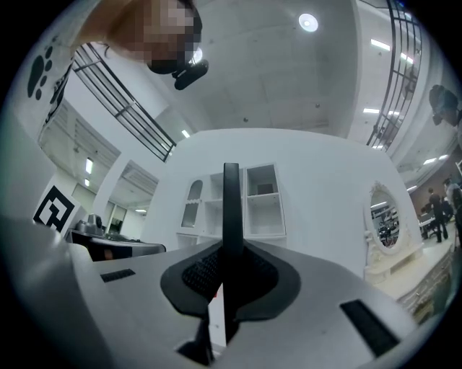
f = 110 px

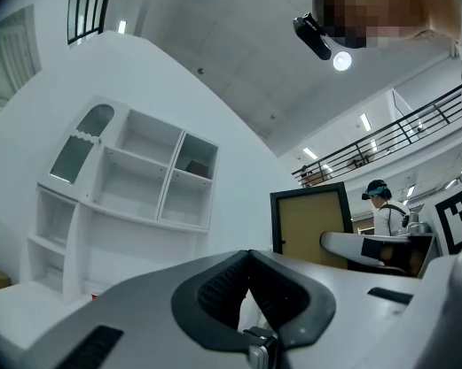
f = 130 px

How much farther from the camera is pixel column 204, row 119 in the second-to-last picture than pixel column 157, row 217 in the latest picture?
2.76 metres.

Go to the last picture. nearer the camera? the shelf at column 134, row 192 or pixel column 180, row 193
The shelf at column 134, row 192.

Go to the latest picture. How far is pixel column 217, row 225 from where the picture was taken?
1.09 metres.

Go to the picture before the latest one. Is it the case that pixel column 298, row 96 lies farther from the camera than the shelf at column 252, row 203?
Yep.

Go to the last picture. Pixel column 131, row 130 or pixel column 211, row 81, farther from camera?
Pixel column 211, row 81.

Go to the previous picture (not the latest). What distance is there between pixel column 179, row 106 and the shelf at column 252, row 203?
3.91 metres.

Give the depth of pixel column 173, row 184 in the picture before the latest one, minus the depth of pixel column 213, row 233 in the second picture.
0.79 metres.

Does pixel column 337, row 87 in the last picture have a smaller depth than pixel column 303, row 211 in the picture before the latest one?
Nope.

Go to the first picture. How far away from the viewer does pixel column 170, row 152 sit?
2.65 metres.

